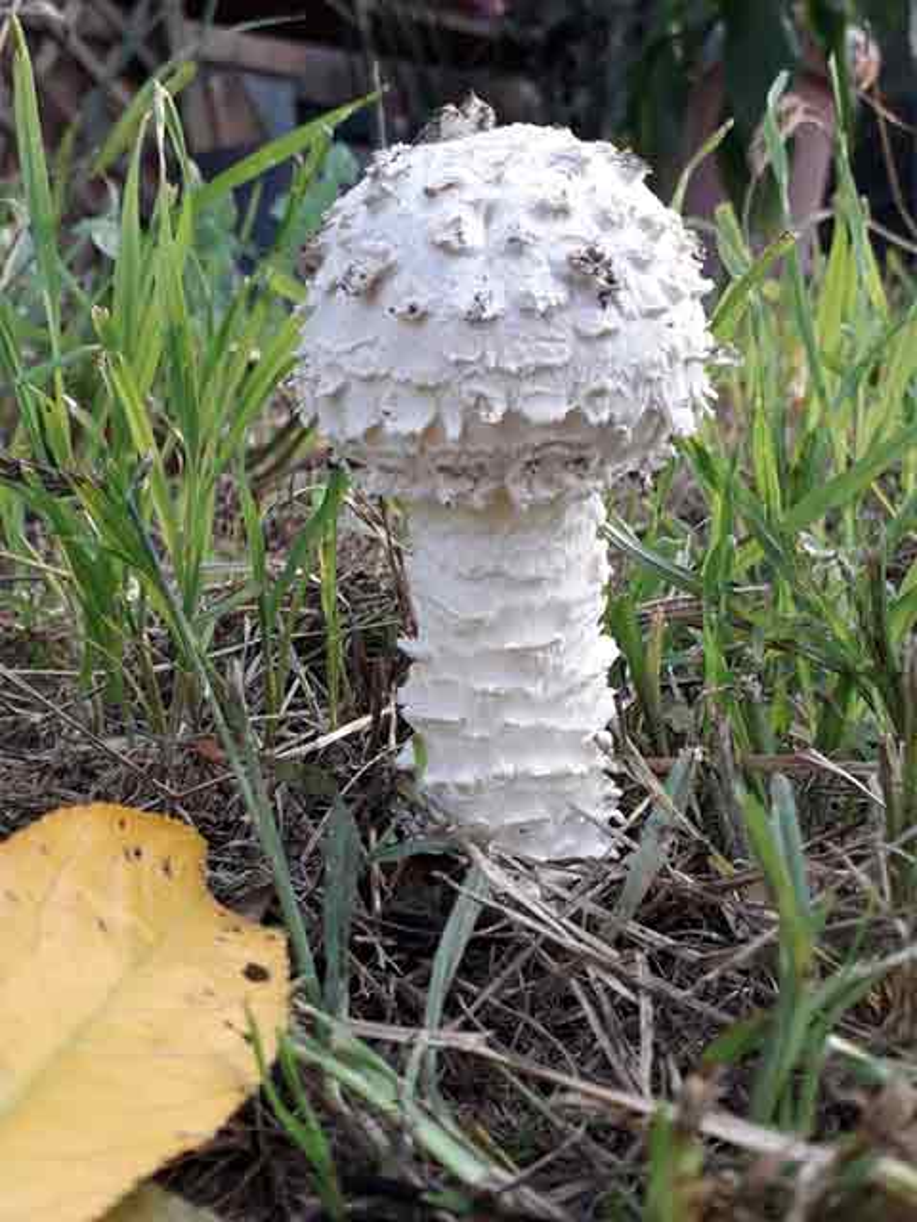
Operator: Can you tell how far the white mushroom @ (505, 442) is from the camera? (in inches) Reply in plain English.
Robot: Seen from the camera, the white mushroom @ (505, 442) lies at a depth of 12.9 in.
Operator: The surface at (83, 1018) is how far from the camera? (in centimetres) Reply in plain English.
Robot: From the lens, the surface at (83, 1018) is about 29.3 cm away.
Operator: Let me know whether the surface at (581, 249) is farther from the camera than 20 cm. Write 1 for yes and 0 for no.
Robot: 1
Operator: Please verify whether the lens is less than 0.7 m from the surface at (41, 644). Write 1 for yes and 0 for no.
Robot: 1
